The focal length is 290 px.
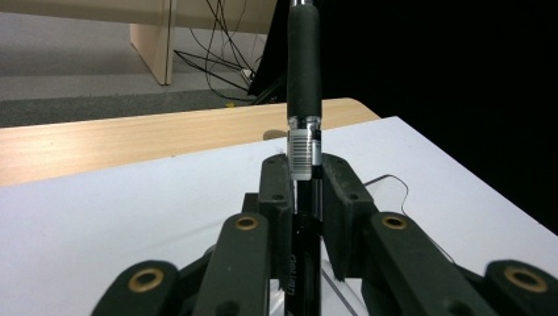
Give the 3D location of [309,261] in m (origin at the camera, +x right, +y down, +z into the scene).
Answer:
(0.009, 0.031, 0.087)

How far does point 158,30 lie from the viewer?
1.527m

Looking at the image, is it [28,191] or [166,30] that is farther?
[166,30]

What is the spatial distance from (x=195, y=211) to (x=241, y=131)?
0.539 ft

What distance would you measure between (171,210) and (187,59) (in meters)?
1.969

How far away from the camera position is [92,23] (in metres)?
2.015

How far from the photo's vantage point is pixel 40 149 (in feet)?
0.863

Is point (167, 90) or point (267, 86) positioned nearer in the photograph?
point (267, 86)

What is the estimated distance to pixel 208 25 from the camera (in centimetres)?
158.0

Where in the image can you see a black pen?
[304,79]

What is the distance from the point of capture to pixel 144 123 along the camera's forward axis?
33.3 cm

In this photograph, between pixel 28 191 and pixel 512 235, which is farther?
pixel 512 235

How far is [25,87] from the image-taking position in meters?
1.311

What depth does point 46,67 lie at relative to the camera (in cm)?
146.9

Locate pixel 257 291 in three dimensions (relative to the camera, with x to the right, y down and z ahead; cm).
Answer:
(-0.4, 2.3, 4.9)

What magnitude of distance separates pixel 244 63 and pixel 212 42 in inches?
10.58

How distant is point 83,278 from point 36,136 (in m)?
0.178

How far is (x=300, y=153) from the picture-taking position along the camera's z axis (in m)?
0.098
